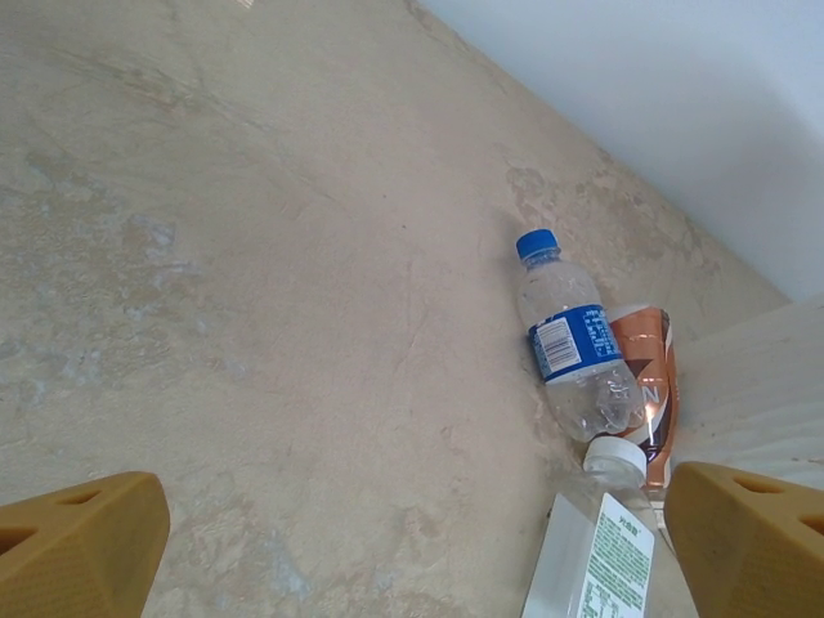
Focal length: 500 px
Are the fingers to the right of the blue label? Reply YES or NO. NO
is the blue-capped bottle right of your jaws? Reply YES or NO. YES
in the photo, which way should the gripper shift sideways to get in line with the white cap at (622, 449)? right
